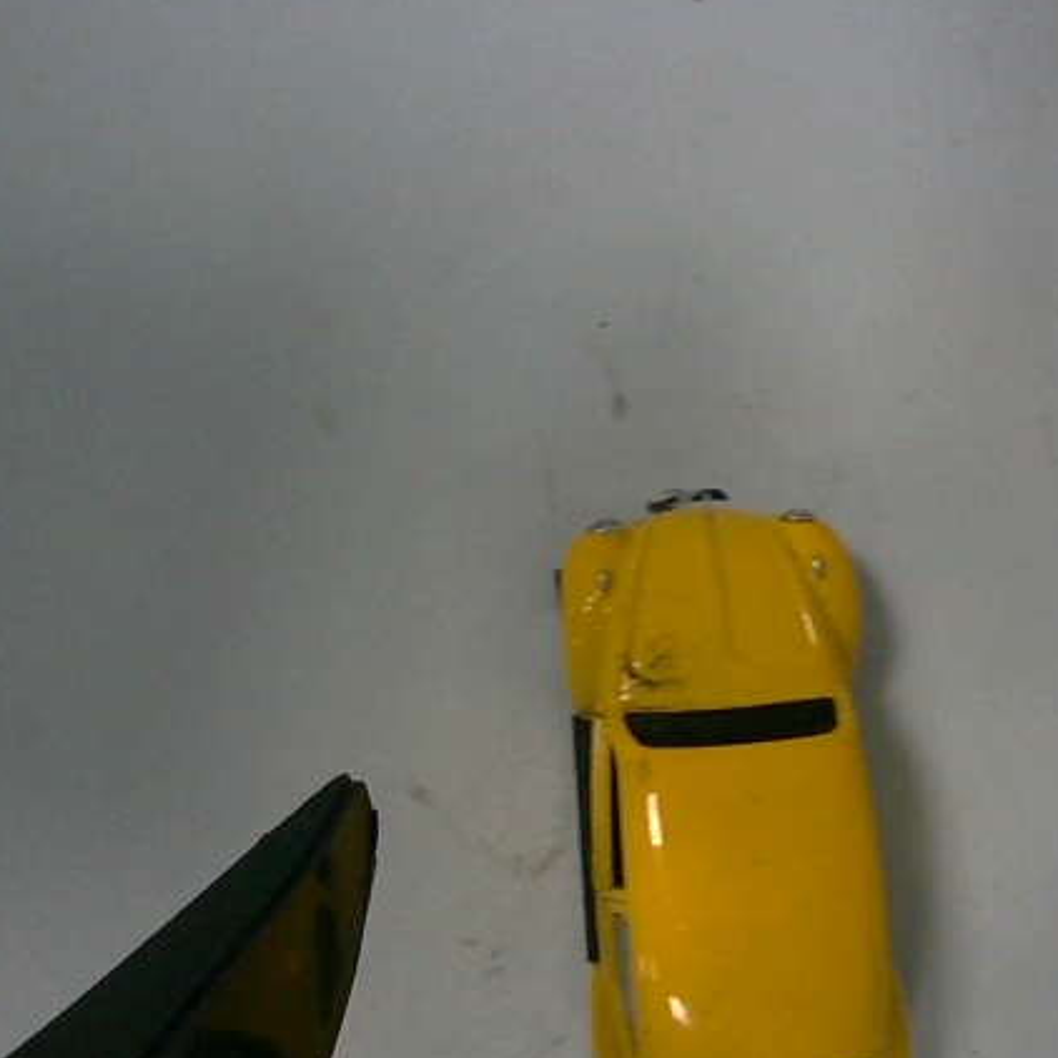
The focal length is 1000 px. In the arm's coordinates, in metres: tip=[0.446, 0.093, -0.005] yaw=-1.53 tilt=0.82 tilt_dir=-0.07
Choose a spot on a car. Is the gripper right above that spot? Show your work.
Car: pixel (748, 1026)
Where the gripper would land: (683, 800)
Offset right in the picture ≈ 0.008 m
Offset up in the picture ≈ -0.028 m
Picture right, in the arm's axes = (cos(yaw), sin(yaw)) = (cos(-1.53), sin(-1.53)) = (0.041, -0.999)
Picture up, in the arm's axes = (-sin(yaw), cos(yaw)) = (0.999, 0.041)
Move = offset right × picture right + offset up × picture up = 0.008 × (0.041, -0.999) + (-0.028) × (0.999, 0.041) = (-0.028, -0.009) m
New position = tip + move = (0.446, 0.093) + (-0.028, -0.009) = (0.418, 0.084) m
Distance to move = √((-0.028)² + (-0.009)²) = 0.029 m
Lined up (within 0.02 m)? 0.029 ≥ 0.02, so no
